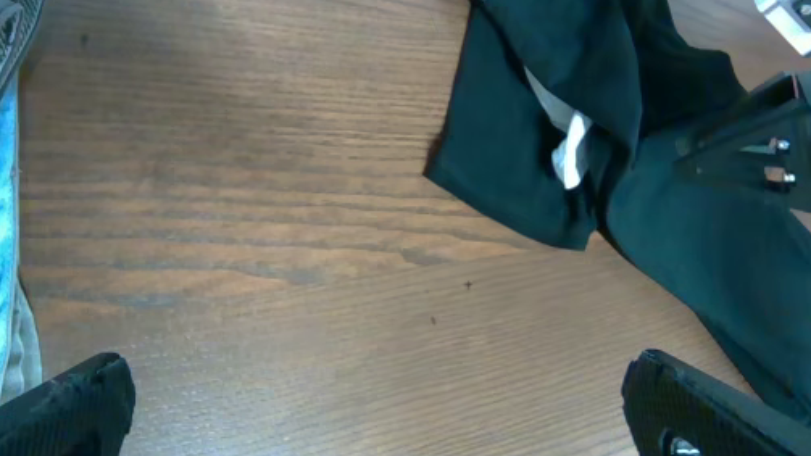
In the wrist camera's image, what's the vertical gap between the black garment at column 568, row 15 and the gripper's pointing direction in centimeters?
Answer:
1.3 centimeters up.
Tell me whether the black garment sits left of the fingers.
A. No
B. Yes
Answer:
A. No
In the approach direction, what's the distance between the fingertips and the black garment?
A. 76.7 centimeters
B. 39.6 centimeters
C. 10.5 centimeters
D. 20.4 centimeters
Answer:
B. 39.6 centimeters
